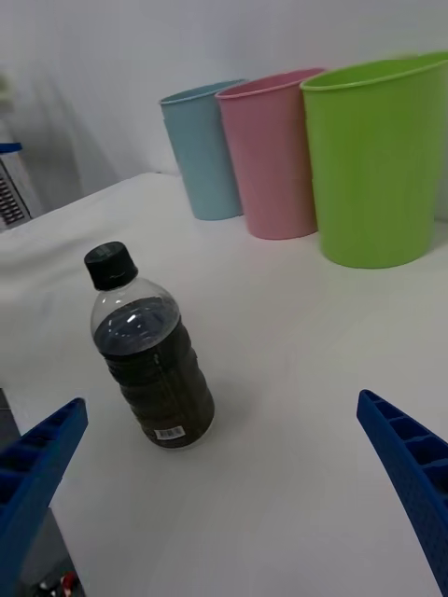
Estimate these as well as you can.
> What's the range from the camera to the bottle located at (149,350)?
about 10 in
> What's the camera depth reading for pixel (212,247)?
about 25 in
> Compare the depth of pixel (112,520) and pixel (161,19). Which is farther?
pixel (161,19)
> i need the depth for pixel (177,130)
about 25 in
